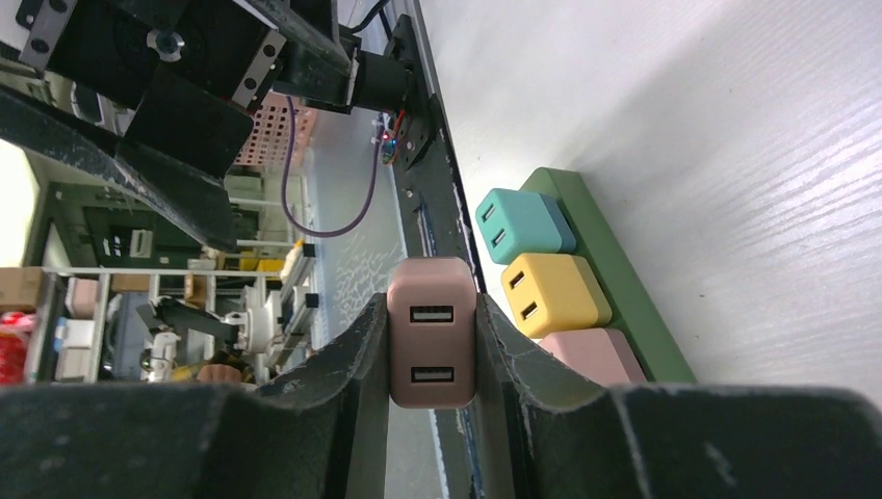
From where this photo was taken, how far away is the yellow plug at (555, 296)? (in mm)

216

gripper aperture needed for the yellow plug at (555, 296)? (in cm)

5

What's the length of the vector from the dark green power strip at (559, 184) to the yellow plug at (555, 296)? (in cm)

9

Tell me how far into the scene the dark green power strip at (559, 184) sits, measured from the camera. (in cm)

28

